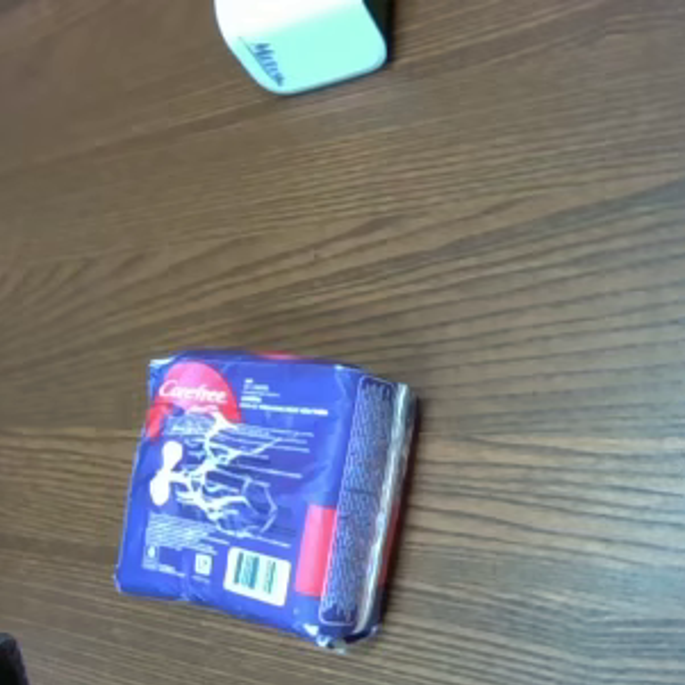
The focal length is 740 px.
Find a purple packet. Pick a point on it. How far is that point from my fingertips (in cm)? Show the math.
Where the fingertips would meet: at (378, 677), depth ≈ 9.5 cm
Purple packet: at (278, 431), depth ≈ 33.2 cm
Forward = object depth - fingertip depth = 33.2 - 9.5 = 23.7 cm
Right of the fingertips ≈ -4.5 cm
Down from the fingertips ≈ -2.4 cm
Straight-line distance = sqrt(forward^2 + right^2 + down^2) = sqrt(23.7^2 + (-4.5)^2 + (-2.4)^2) = 24.2 cm
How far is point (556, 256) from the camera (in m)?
0.351
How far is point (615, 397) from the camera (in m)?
0.323
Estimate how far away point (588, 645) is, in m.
0.306
